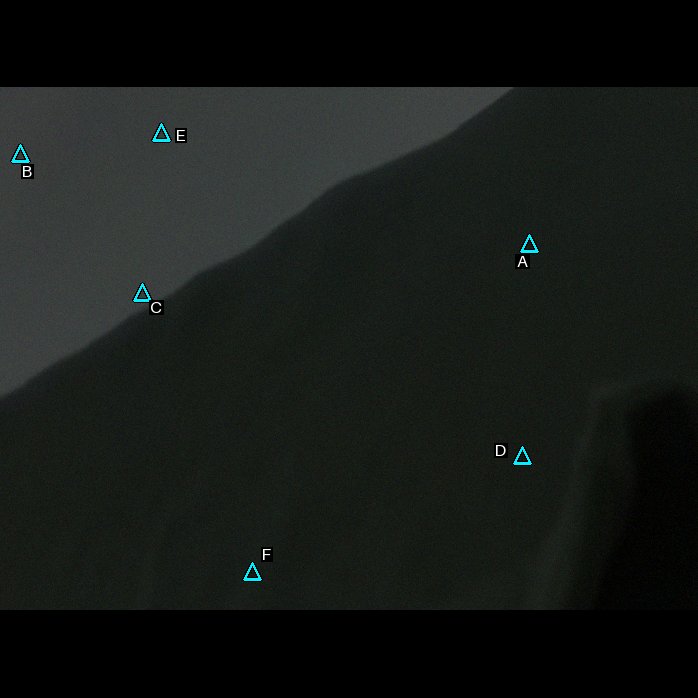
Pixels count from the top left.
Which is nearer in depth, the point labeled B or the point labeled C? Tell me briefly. The point labeled C.
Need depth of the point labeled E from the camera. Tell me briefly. Approximately 0.839 metres.
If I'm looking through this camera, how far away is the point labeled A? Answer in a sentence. It's 0.464 metres away.
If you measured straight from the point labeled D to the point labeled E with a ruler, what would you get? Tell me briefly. Around 0.503 metres, point to point.
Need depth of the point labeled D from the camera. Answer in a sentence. It's 0.389 metres away.
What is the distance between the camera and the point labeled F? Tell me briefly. 0.443 metres.
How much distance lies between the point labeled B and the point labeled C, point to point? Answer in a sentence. The distance is about 0.399 metres.
